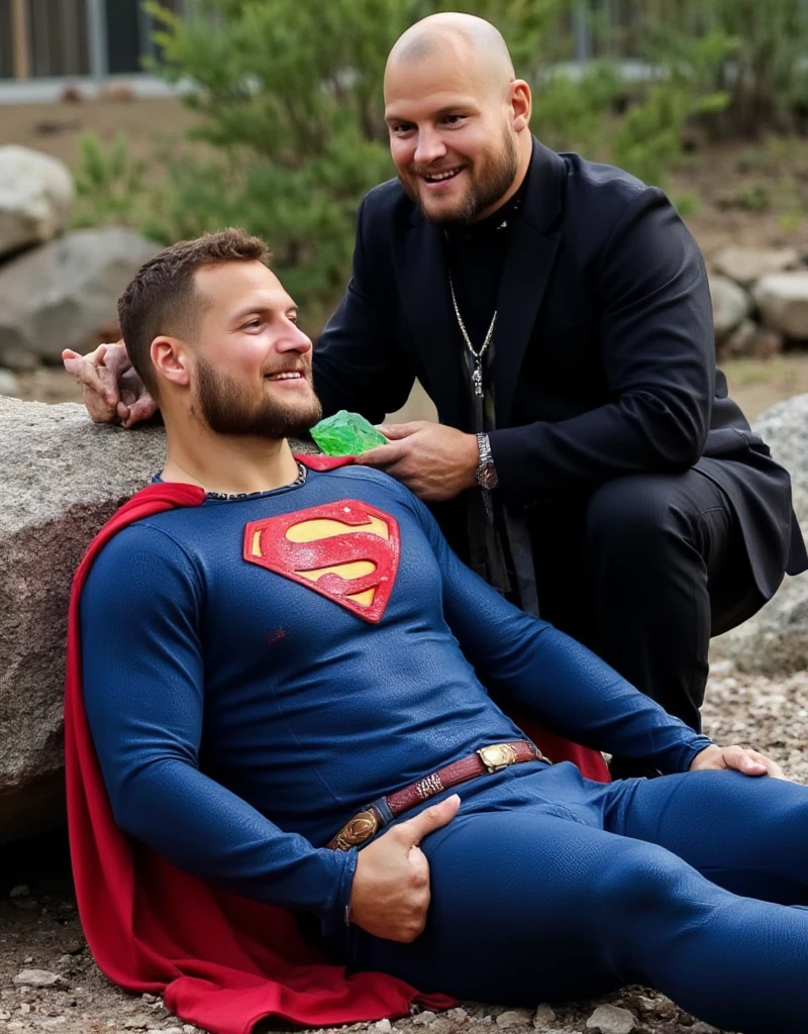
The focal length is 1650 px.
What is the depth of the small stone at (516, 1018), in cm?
268.4
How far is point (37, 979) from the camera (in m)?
2.973
